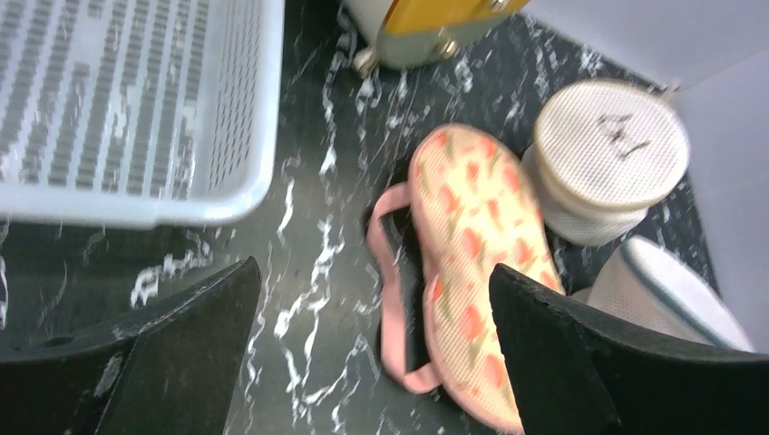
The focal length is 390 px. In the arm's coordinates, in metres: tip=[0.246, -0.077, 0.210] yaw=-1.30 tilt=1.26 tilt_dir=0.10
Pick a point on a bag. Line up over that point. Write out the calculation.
Bag: pixel (465, 192)
Going straight down, the gripper lands at: (262, 317)
Offset right in the image ~ 0.175 m
Offset up in the image ~ 0.126 m
Image right, in the arm's axes = (cos(yaw), sin(yaw)) = (cos(-1.30), sin(-1.30)) = (0.267, -0.964)
Image up, in the arm's axes = (-sin(yaw), cos(yaw)) = (0.964, 0.267)
Move = offset right * image right + offset up * image up = 0.175 * (0.267, -0.964) + 0.126 * (0.964, 0.267) = (0.168, -0.135) m
Goal = tip + move = (0.246, -0.077) + (0.168, -0.135) = (0.414, -0.212) m
Distance to move = sqrt(0.168**2 + (-0.135)**2) = 0.216 m
Already lined up (within 0.02 m)? 0.216 >= 0.02, so no
